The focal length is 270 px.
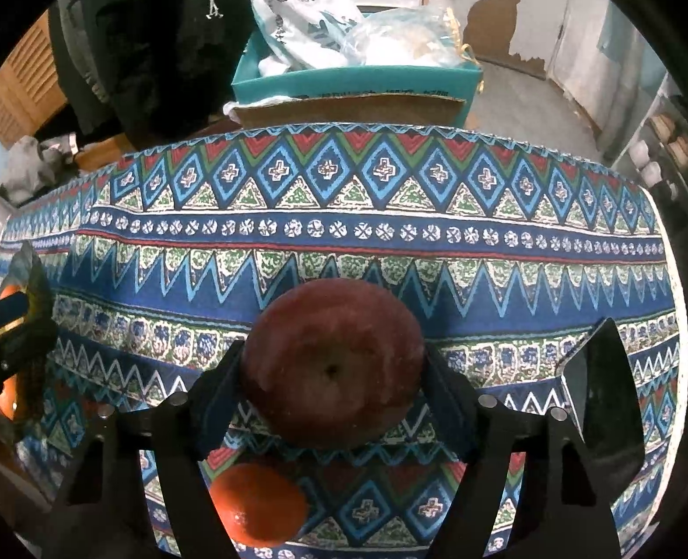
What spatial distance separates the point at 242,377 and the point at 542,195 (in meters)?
0.222

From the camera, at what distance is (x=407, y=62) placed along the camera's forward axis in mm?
285

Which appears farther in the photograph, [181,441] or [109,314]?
[109,314]

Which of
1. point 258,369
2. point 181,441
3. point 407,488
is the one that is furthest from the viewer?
point 407,488

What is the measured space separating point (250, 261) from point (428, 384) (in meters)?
0.122

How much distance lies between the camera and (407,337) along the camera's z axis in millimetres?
91

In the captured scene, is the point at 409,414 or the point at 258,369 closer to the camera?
the point at 258,369

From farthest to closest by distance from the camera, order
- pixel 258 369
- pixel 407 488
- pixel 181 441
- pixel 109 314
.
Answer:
pixel 109 314 → pixel 407 488 → pixel 258 369 → pixel 181 441

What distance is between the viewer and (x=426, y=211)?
160 millimetres

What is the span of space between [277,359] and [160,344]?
10.9 cm

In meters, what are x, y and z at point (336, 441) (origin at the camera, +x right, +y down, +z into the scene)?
(-0.002, 0.058, 0.084)

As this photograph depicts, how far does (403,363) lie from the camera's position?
0.088 meters

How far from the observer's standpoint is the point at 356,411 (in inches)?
3.19

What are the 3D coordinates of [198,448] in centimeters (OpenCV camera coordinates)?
(-4.0, 4.7, 5.6)

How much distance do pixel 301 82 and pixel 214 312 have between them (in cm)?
30.2

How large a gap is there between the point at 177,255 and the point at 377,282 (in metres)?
0.134

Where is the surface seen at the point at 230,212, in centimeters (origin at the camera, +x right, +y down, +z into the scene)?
(-7.7, -4.6, 16.8)

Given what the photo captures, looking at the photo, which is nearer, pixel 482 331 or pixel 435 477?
pixel 435 477

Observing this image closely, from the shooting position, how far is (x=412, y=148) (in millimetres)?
164

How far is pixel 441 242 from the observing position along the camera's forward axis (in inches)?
6.18

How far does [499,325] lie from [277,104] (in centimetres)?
35.5

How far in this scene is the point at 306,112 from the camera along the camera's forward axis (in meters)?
0.322

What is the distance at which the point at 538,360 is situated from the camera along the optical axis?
133 millimetres
